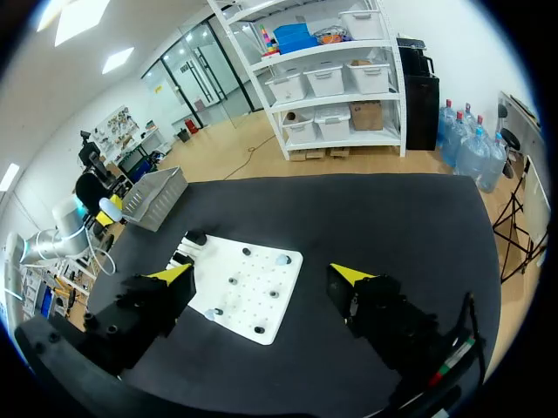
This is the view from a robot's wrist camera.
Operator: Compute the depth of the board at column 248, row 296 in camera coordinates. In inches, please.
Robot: approximately 10.5 inches
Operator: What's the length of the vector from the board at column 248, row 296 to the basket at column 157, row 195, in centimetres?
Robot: approximately 42.9 centimetres
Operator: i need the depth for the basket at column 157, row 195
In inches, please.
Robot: approximately 19.8 inches
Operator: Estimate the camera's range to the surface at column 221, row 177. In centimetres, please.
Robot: approximately 210.4 centimetres
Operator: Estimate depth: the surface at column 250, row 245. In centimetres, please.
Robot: approximately 33.9 centimetres
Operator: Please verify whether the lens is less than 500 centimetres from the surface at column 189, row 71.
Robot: yes
